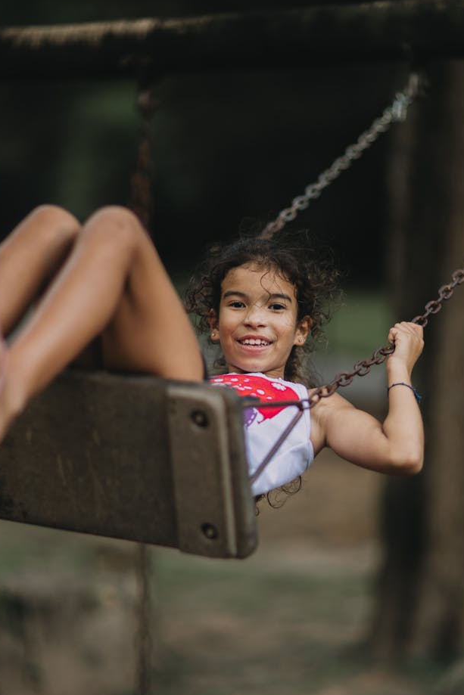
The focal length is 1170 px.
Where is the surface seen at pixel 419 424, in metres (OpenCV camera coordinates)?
(0.38, 0.16, 2.35)

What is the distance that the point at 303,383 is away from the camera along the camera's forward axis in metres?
2.80

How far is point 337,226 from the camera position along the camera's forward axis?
70.0 feet

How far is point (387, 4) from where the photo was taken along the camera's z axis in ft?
10.4

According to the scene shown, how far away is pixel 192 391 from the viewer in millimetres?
2110

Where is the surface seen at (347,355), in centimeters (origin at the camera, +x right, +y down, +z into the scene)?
(151, 11, 1542)

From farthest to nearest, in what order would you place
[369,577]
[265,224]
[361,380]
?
[361,380]
[369,577]
[265,224]

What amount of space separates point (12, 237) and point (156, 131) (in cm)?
1531

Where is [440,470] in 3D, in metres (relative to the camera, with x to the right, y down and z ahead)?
(1.08, 0.63, 6.03)

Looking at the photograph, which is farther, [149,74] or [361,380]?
[361,380]

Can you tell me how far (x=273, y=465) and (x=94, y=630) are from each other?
3741 millimetres

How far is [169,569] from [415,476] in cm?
238

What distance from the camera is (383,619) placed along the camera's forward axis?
20.6ft

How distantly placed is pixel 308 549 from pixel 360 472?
2.13 meters

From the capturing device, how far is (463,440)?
5.97 m

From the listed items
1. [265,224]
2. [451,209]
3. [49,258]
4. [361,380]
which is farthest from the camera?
[361,380]

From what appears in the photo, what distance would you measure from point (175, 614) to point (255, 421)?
15.3 feet

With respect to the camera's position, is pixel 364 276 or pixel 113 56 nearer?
pixel 113 56

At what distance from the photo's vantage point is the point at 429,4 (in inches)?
123

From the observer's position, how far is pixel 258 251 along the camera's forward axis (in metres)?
2.63

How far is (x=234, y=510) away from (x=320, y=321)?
68 cm

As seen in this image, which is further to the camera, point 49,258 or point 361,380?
point 361,380

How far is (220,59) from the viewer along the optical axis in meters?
3.41
